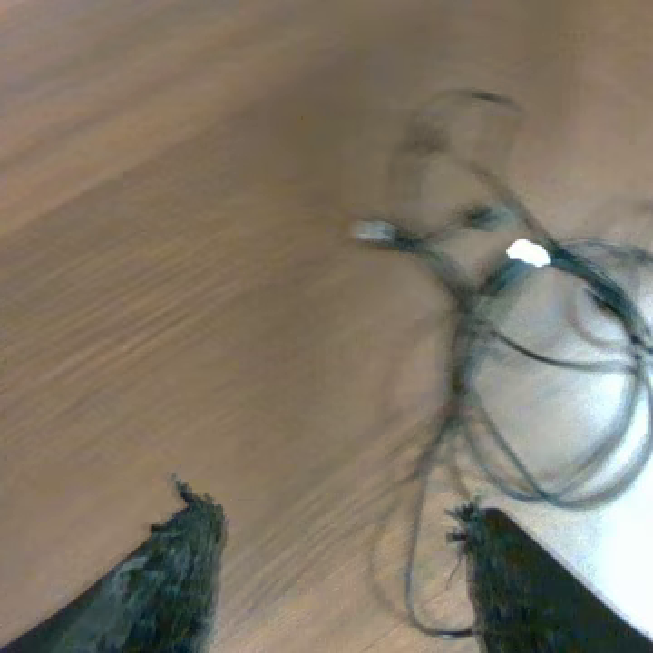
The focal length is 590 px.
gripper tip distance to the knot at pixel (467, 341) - 31.3cm
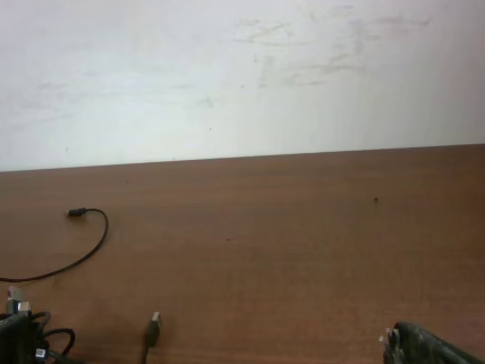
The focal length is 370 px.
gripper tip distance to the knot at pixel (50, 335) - 29.4cm
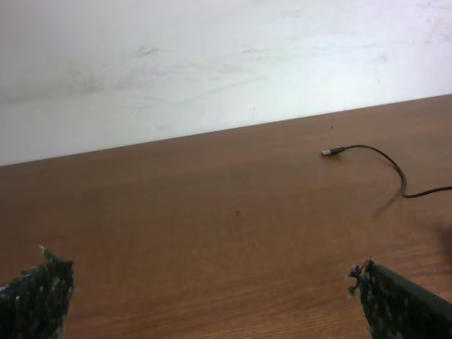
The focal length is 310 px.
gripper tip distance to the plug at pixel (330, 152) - 44.3cm
